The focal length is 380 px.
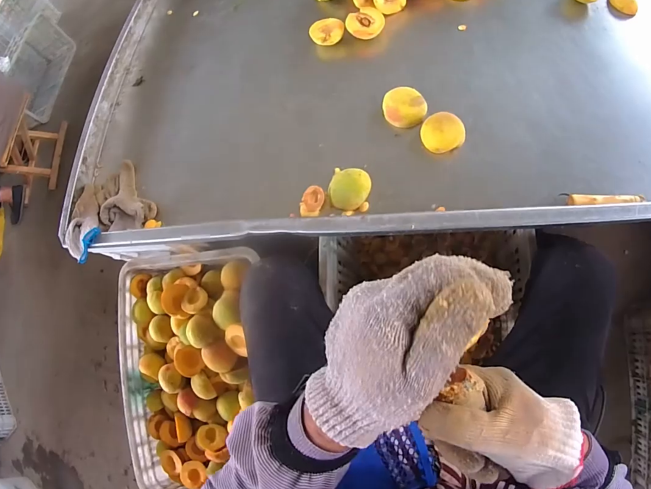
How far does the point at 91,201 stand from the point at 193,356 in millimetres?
350

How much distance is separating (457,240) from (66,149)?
159.9cm

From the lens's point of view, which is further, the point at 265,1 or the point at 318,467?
the point at 265,1

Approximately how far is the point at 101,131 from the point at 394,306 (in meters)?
0.766

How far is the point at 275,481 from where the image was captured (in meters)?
0.224

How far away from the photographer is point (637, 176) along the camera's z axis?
0.407 meters

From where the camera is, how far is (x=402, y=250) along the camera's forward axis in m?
0.849

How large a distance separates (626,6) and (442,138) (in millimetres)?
537

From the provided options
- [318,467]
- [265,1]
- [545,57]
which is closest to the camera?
[318,467]

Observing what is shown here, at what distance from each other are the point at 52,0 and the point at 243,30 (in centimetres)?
300.9

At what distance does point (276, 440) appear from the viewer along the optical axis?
23.6 centimetres

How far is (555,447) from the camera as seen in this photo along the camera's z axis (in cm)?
18.3

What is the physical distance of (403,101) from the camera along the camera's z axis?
48.7cm

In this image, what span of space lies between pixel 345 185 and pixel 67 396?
135.5 centimetres

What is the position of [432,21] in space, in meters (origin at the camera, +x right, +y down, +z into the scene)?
(0.181, -0.391, 0.555)

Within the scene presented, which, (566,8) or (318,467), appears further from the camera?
(566,8)

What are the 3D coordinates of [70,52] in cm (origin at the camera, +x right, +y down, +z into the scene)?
(-153.0, -105.5, 158.5)

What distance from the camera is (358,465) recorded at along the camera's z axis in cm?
34.4

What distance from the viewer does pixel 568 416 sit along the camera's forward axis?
0.198 metres

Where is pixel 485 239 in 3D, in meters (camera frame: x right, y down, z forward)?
(0.371, -0.008, 0.821)

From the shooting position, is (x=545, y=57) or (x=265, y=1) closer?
(x=545, y=57)

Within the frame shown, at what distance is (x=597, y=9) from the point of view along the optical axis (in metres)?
0.470

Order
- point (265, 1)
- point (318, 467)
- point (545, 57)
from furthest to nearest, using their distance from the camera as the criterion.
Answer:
1. point (265, 1)
2. point (545, 57)
3. point (318, 467)
